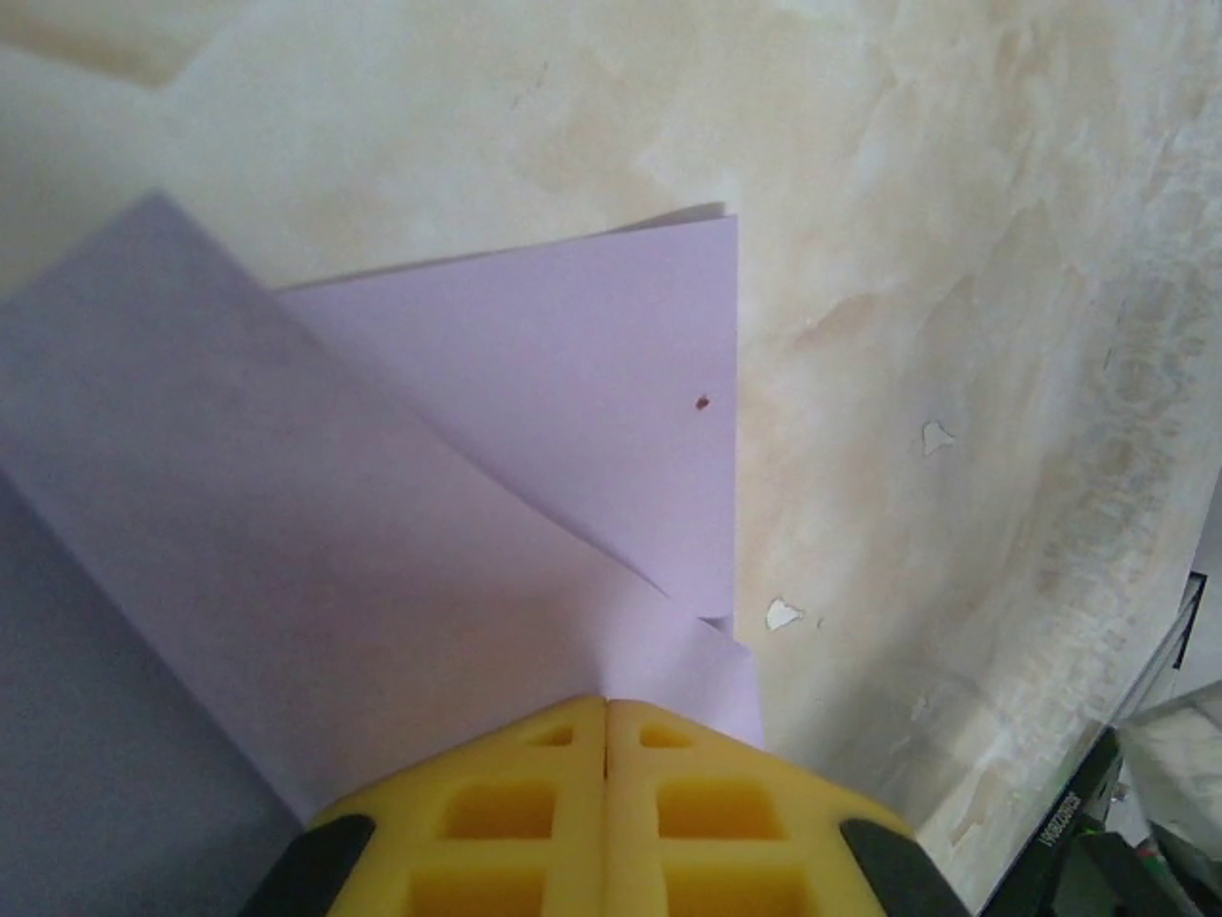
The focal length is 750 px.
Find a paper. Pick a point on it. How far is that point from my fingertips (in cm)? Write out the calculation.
Where the fingertips would meet: at (604, 739), depth ≈ 9.4 cm
Paper: at (350, 593), depth ≈ 6.5 cm
Ahead = object depth - fingertip depth = 6.5 - 9.4 = -2.9 cm
Right of the fingertips ≈ -2.2 cm
Down from the fingertips ≈ -2.3 cm
Total distance = √(ahead² + right² + down²) = √((-2.9)² + (-2.2)² + (-2.3)²) = 4.3 cm
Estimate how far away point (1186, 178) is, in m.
0.228
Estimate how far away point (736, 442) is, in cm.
10.0
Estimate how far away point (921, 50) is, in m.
0.107
